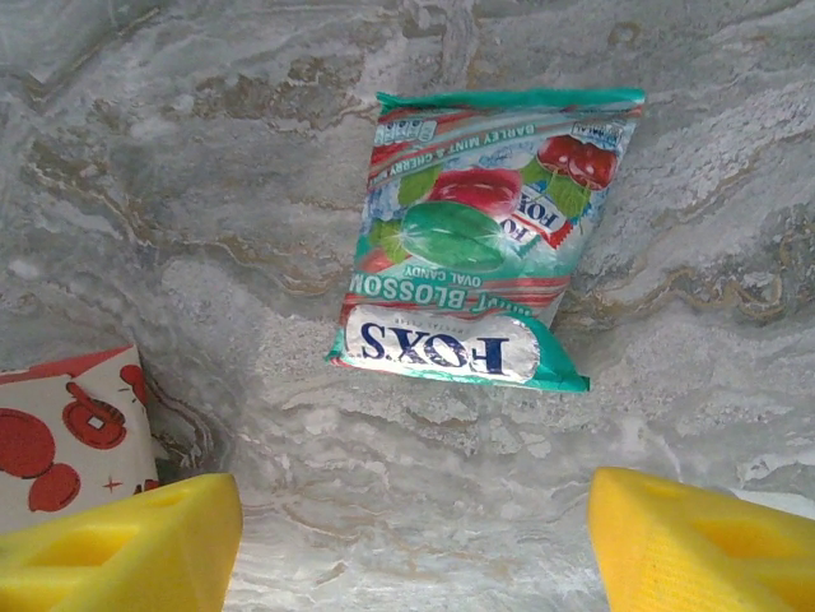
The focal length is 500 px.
Is the gap between the fingertips and the bag near <70, 427> smaller than 20 cm? Write 1 for yes and 0 for no. Answer: 0
Is the gap between the fingertips and the packet near <483, 267> smaller than 30 cm? Write 1 for yes and 0 for no. Answer: 1
